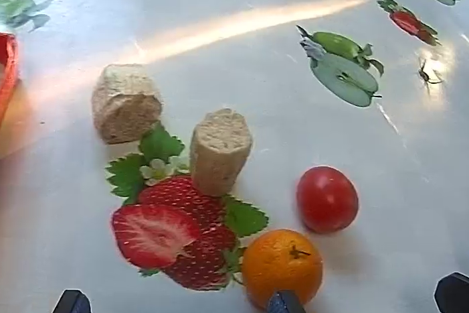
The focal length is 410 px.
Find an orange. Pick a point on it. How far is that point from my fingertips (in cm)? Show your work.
Where the fingertips would meet: pixel (177, 300), depth ~ 13.1 cm
Orange: pixel (282, 259), depth ~ 15.9 cm
Forward = object depth - fingertip depth = 15.9 - 13.1 = 2.8 cm
Right of the fingertips ~ 4.2 cm
Down from the fingertips ~ -0.8 cm
Distance = sqrt(forward**2 + right**2 + down**2) = sqrt(2.8**2 + 4.2**2 + (-0.8)**2) = 5.1 cm
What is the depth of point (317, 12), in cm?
33.4
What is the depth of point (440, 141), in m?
0.265
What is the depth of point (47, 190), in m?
0.191
